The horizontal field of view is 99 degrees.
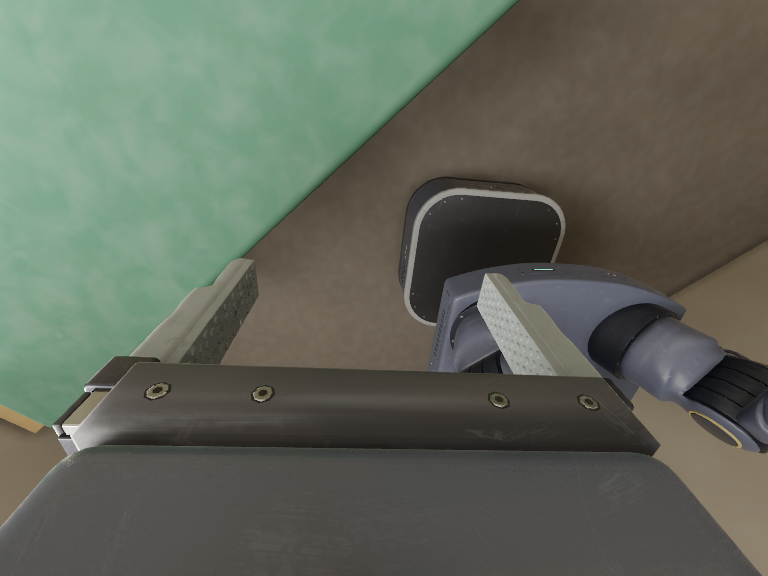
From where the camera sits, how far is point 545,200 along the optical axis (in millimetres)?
965

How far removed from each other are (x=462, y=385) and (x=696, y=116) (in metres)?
1.595

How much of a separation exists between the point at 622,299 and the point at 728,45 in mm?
1085

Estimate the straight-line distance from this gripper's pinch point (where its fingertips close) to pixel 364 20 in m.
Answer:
0.344

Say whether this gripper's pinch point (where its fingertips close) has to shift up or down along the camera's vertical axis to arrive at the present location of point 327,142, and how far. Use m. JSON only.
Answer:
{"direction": "up", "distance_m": 0.179}

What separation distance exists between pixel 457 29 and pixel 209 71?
279mm

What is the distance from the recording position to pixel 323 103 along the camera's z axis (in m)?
0.388

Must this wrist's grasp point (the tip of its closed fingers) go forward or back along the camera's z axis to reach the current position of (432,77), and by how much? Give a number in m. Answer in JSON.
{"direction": "forward", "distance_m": 0.224}

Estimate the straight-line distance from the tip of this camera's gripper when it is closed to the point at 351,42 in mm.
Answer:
336

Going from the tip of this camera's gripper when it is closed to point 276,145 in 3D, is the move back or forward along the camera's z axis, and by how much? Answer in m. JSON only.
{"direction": "forward", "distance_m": 0.243}

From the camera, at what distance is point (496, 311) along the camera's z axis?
0.483 feet

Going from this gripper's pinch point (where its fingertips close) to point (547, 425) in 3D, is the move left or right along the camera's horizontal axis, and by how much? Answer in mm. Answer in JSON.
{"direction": "right", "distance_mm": 39}

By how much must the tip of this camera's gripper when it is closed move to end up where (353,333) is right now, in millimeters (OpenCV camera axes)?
(-129, 203, 1290)

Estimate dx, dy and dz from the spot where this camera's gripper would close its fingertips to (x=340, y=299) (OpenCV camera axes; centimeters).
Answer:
(-17.5, 5.0, 120.4)

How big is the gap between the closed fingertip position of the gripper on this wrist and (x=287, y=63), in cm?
33.8

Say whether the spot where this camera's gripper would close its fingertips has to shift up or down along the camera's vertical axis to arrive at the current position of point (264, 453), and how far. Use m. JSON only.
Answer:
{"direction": "down", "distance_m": 0.030}

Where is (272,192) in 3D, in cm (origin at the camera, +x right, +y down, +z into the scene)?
(-14.7, -12.6, 43.3)

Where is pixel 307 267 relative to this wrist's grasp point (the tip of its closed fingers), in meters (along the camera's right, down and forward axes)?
(-0.294, -0.078, 1.126)

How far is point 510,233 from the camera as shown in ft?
3.301

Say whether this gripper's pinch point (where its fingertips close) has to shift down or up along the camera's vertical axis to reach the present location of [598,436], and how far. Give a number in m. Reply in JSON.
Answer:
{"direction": "down", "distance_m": 0.032}
